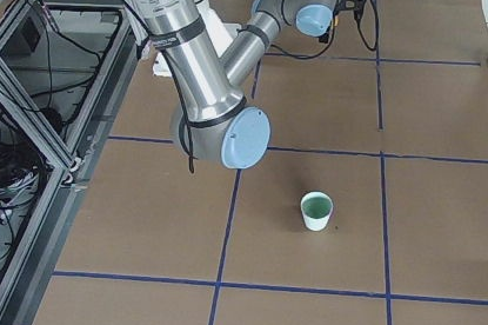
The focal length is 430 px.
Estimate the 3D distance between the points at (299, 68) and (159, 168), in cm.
55.8
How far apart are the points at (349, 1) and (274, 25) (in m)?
0.228
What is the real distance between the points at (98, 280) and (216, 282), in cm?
28.2
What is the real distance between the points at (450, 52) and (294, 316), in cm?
103.7
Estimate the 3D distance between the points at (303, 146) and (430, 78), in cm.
50.1
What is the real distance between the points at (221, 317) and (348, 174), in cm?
49.4
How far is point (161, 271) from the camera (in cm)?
103.9
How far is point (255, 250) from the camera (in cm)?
107.4
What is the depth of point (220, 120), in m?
0.761
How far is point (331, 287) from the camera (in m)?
1.015
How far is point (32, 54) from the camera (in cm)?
251.9
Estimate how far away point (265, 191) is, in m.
1.169
